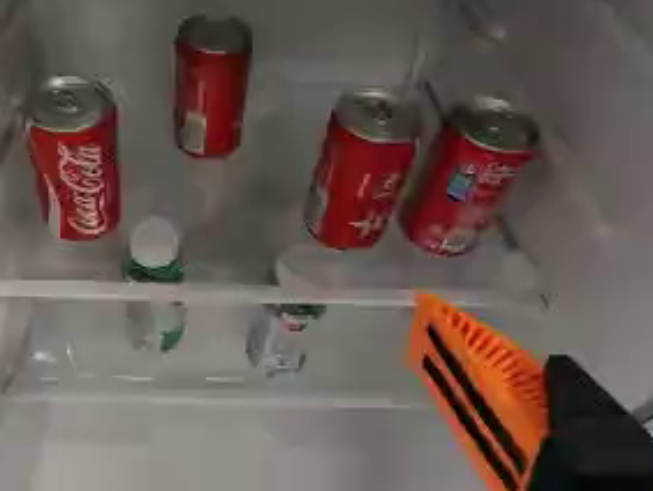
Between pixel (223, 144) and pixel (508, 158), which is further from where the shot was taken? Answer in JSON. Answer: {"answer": "pixel (223, 144)"}
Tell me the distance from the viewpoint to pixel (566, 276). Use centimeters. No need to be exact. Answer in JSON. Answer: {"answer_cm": 40}
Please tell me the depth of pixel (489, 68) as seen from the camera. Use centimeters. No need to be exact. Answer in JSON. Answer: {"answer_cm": 46}
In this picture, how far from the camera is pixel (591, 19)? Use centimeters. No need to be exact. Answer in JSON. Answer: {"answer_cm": 36}
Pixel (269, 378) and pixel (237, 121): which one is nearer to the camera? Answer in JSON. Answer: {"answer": "pixel (237, 121)"}
